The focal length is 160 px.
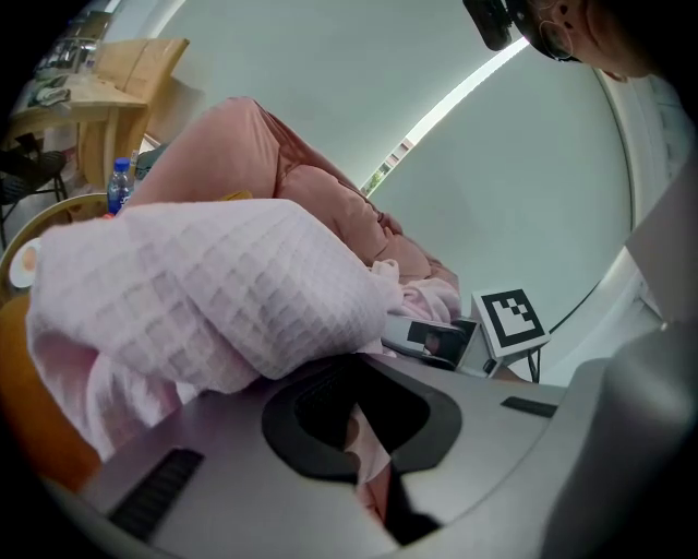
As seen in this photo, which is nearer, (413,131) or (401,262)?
(401,262)

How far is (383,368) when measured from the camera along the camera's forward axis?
0.08m

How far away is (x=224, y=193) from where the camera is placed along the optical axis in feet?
0.41

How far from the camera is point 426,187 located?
0.48 m

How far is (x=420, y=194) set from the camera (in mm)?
494

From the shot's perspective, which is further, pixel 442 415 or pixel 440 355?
pixel 440 355

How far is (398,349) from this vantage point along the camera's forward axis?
15.0 centimetres

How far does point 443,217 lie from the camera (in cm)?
52.6

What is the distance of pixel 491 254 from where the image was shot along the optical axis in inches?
22.69

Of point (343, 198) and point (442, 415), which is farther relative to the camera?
point (343, 198)

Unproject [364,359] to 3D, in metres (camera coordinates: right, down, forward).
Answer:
(0.009, 0.049, 0.092)

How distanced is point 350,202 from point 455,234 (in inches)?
20.05

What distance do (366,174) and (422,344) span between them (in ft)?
1.95

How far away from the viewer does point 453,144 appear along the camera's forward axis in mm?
394

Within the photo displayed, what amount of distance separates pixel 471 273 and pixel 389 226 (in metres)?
0.56

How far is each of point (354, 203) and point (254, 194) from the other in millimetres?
144

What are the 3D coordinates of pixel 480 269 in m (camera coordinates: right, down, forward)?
(0.575, -0.037, 0.618)
